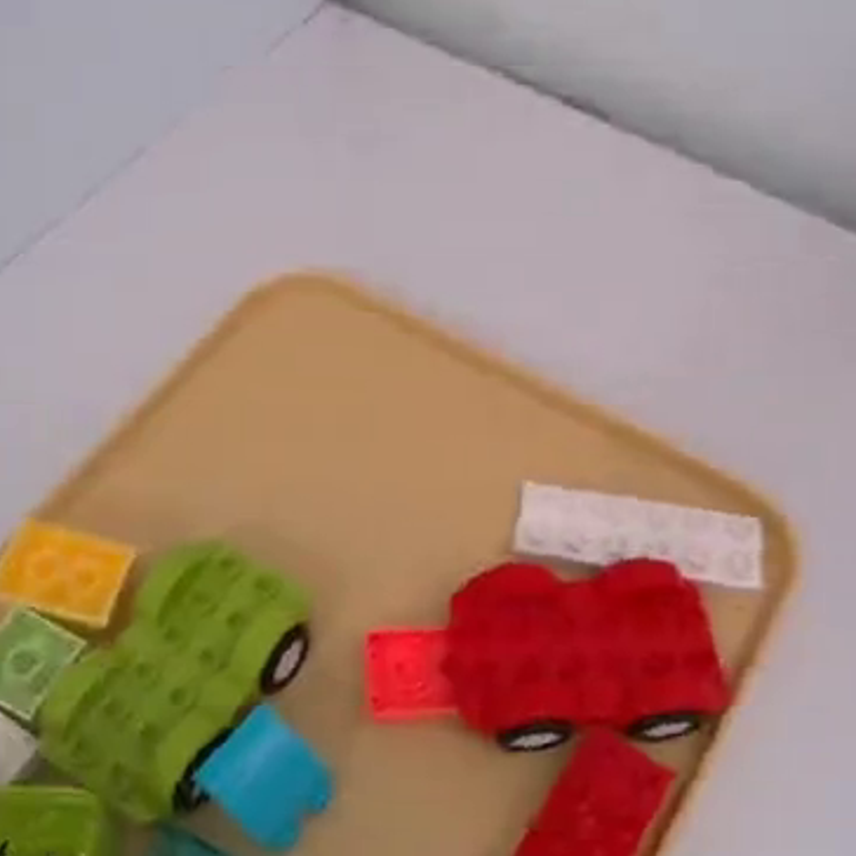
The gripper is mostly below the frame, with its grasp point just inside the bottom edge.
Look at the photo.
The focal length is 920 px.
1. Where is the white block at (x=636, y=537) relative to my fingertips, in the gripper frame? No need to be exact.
8 cm right / 10 cm down / 24 cm forward
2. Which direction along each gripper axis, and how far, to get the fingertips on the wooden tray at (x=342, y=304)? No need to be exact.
4 cm left / 4 cm down / 35 cm forward
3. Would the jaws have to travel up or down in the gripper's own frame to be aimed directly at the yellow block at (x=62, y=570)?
down
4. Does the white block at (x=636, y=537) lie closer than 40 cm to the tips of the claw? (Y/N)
Y
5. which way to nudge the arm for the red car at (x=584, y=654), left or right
right
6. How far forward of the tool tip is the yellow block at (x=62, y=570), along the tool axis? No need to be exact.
22 cm
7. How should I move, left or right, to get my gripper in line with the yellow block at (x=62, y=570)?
left
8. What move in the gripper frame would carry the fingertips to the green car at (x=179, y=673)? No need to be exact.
9 cm left / 12 cm down / 18 cm forward
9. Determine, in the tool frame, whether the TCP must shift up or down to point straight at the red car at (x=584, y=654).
down
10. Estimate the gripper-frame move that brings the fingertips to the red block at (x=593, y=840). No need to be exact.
5 cm right / 16 cm down / 14 cm forward
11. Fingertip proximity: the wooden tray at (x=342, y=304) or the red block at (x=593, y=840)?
the red block
